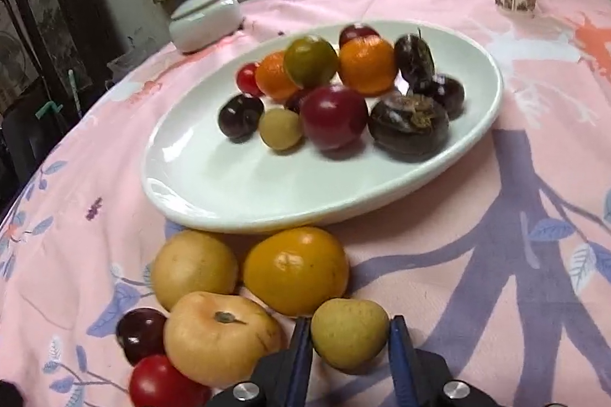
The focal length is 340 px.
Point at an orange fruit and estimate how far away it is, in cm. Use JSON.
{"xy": [296, 270], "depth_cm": 12.6}
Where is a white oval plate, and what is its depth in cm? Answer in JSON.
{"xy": [203, 190], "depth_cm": 20.7}
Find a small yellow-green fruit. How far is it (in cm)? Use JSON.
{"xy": [350, 333], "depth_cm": 10.8}
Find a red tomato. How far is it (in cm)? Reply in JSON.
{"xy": [164, 386], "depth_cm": 10.8}
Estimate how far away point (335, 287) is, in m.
0.130
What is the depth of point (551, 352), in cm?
11.1
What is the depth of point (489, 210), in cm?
15.9
